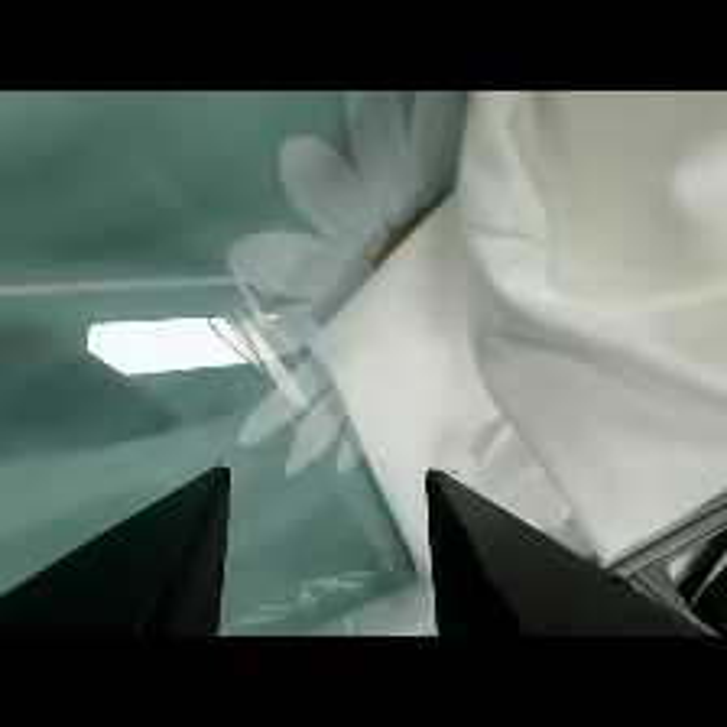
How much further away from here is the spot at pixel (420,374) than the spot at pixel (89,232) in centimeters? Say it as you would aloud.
Nine centimetres.
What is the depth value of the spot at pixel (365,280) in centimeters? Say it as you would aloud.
Nineteen centimetres.
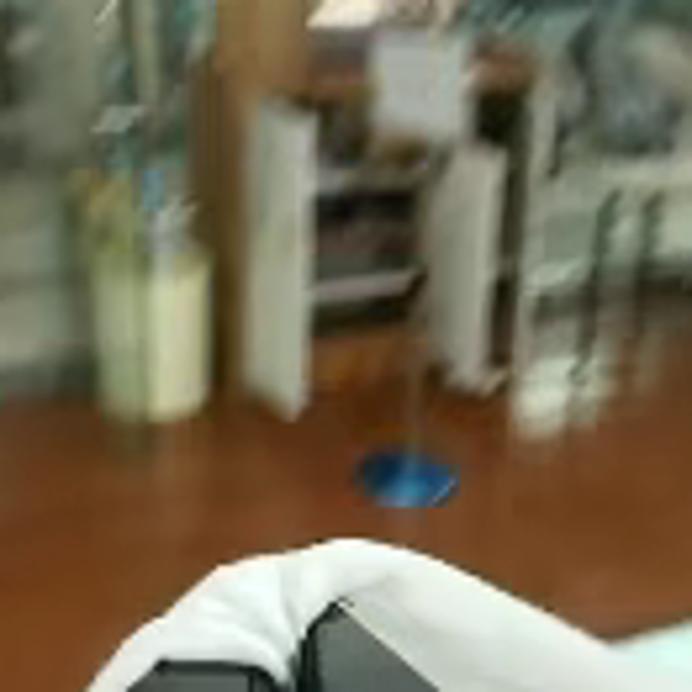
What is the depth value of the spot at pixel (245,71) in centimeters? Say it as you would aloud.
Two hundred fifty-seven centimetres.
